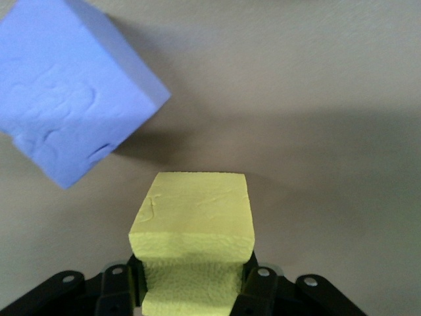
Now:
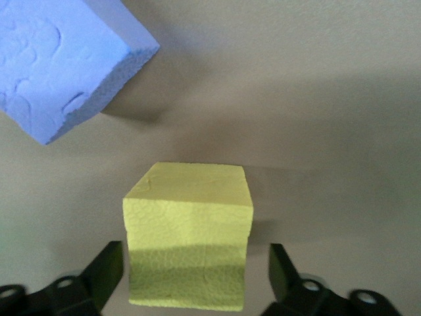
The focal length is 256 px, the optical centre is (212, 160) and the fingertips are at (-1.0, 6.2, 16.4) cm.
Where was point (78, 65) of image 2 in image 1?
[108, 120]
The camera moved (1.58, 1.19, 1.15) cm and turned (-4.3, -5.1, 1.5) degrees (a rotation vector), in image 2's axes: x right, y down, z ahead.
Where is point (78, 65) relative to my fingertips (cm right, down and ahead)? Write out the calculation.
Same point in image 1: (108, 120)
Lens distortion: small
Without the rotation = (108, 120) rotated by (4.3, 5.1, -1.5) degrees = (131, 104)
Disparity in x = 131 - 78 = 53 px
Pixels from centre = 131 - 212 = -81 px
Depth = (focal length × move right - pixels from centre × move ahead) / disparity = (256 × 1.58 - (-81) × 1.15) / 53 = (404.48 - (-93.15)) / 53 = 497.63 / 53 = 9.4 cm
Right of the camera = (x - centre x) × depth / focal length = (78 - 212) × 9.4 / 256 = -4.9 cm
Down from the camera = (y - centre y) × depth / focal length = (65 - 160) × 9.4 / 256 = -3.5 cm
From the fingertips = (right, down, depth) - fingertips = (-4.9, -3.5, 9.4) - (-1.0, 6.2, 16.4) = (-3.9, -9.7, -7.0) cm
Between the fingers? no
